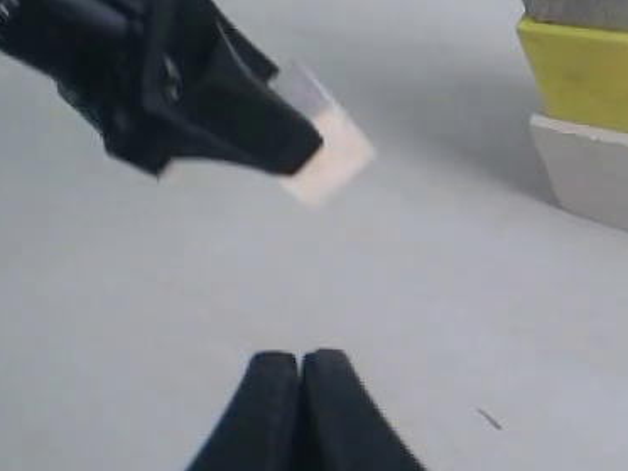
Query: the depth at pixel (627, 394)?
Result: 0.384 m
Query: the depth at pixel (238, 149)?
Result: 0.324 m
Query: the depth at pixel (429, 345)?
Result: 0.438 m
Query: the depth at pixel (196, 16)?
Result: 0.307 m
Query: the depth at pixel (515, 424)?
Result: 0.399 m
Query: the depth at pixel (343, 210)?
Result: 0.506 m
